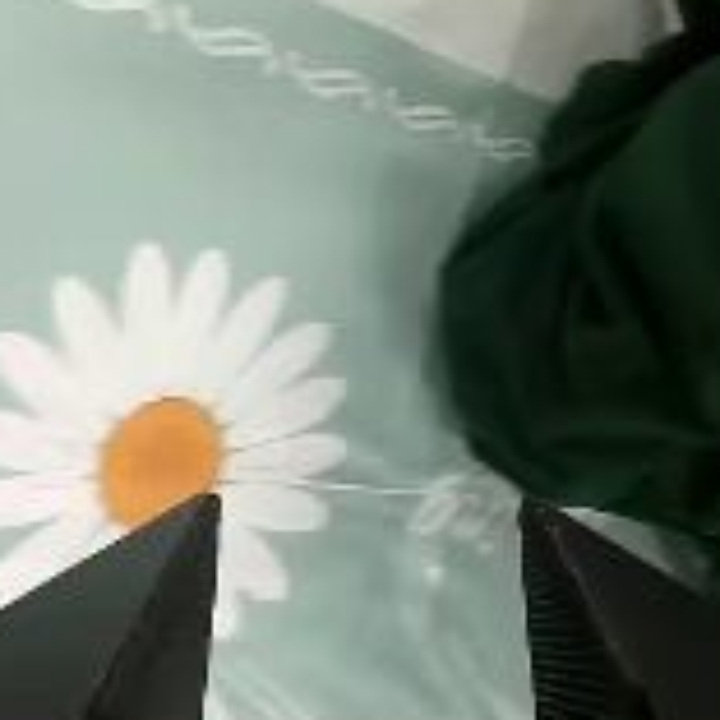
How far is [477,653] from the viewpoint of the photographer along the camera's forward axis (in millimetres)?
395

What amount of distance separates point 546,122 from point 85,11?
15.8 cm

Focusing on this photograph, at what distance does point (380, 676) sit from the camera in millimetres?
370

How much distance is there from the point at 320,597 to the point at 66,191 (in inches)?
5.89

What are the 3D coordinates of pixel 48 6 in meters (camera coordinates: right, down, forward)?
(-0.074, -0.085, 0.267)

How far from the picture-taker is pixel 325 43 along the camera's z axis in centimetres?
31.2

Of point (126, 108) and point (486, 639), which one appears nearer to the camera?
point (126, 108)

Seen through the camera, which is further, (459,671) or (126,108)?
(459,671)

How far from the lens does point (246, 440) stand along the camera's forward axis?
1.057 feet

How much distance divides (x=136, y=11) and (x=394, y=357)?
0.129m

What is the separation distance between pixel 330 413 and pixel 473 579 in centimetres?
9.1

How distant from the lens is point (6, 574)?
28.8 cm

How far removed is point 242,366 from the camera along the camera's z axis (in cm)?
31.7

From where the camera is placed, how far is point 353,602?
1.171 ft

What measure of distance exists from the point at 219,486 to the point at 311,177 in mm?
93

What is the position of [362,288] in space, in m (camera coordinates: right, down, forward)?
(0.001, -0.022, 0.336)

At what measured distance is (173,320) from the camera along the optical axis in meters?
0.302

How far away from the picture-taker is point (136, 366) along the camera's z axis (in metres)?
0.298

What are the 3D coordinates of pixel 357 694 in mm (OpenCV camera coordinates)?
(-1, 111, 366)

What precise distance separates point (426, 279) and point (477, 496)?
0.081m
